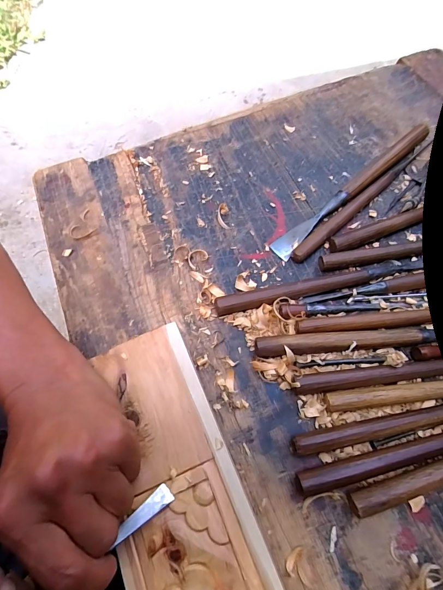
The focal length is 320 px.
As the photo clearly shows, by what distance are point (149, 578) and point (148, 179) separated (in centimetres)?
38.2

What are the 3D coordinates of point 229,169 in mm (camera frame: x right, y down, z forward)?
(10, -158, 401)

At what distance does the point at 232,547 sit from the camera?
22.0 centimetres

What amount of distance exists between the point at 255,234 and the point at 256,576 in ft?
0.96

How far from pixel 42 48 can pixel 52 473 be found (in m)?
1.58

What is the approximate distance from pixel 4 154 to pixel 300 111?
1.01 m

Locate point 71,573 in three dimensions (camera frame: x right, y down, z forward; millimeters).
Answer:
(-80, 148, 169)

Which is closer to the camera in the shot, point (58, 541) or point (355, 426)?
point (58, 541)

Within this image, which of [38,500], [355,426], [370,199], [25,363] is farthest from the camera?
[370,199]

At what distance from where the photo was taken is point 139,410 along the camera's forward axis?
257 millimetres

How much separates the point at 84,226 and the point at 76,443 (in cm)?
25.5

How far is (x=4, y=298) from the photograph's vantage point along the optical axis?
0.832 ft

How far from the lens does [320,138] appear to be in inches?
16.47

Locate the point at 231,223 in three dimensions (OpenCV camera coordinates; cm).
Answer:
(1.1, -8.2, 36.5)

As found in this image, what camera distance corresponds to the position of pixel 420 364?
284 millimetres

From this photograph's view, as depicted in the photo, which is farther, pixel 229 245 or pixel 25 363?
pixel 229 245

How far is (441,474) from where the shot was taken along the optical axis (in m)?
0.24

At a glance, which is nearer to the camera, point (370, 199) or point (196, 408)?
point (196, 408)

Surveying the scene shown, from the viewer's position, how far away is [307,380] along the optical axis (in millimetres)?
276

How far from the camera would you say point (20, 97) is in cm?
113.3

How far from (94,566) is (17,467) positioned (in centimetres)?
7.2

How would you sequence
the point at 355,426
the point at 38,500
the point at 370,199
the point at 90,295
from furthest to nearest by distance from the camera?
the point at 370,199 → the point at 90,295 → the point at 355,426 → the point at 38,500

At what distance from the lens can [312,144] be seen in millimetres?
415
